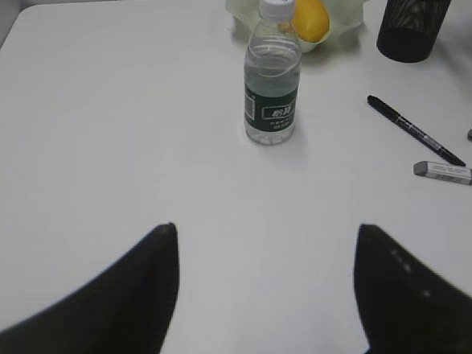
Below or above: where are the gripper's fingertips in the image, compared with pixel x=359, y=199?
Below
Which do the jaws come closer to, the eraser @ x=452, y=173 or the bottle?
The bottle
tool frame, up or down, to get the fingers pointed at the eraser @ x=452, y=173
Down
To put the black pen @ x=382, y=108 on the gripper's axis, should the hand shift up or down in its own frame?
Down
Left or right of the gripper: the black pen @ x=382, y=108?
Right
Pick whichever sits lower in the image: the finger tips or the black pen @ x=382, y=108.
The finger tips
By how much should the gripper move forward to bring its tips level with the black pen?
Around 15 inches
